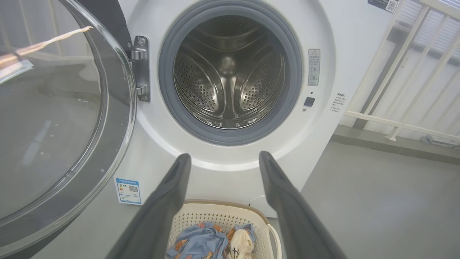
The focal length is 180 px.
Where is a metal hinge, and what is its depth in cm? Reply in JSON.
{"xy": [139, 52], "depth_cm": 35.4}
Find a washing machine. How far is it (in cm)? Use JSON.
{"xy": [146, 81], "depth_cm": 39.5}
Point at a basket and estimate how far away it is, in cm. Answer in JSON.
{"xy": [227, 214], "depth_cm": 53.8}
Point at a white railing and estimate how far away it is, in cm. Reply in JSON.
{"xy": [414, 104], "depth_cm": 140.7}
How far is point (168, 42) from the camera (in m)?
0.363
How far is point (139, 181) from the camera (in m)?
0.530
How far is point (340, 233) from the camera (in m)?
0.678
